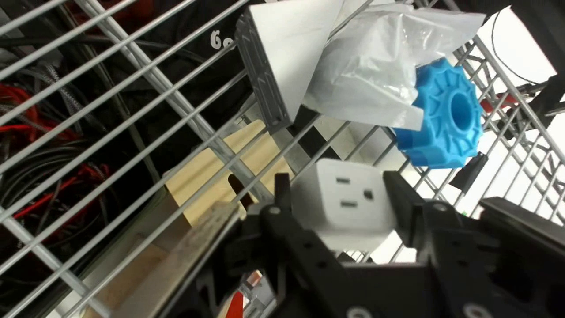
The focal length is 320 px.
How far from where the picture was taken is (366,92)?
0.208 metres

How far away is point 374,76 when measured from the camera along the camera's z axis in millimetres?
209

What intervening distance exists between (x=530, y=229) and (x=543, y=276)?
1.7cm

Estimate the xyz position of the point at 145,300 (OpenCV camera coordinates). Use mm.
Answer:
(-34, 34, 79)

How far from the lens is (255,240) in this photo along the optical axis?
11.7cm

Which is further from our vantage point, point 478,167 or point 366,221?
point 478,167

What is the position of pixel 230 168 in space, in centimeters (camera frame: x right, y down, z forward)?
(-3.6, 0.6, 22.1)

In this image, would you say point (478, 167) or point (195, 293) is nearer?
point (195, 293)

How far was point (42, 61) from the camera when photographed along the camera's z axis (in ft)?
0.872

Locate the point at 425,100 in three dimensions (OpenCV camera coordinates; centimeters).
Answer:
(10.2, -4.3, 23.3)

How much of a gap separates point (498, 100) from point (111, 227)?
1.185ft

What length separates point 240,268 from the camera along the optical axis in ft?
0.390

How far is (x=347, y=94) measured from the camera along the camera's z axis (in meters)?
0.212

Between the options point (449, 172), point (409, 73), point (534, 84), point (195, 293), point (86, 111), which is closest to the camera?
point (195, 293)

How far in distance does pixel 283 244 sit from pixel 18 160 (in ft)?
0.526

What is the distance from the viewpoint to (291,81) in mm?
198

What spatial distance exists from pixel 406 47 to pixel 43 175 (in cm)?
31.8

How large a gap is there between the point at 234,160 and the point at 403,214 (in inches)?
4.41

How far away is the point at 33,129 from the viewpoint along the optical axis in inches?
11.39

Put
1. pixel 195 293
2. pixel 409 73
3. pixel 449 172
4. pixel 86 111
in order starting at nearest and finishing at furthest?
1. pixel 195 293
2. pixel 86 111
3. pixel 409 73
4. pixel 449 172

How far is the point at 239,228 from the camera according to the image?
4.59 inches

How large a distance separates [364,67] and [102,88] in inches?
9.27
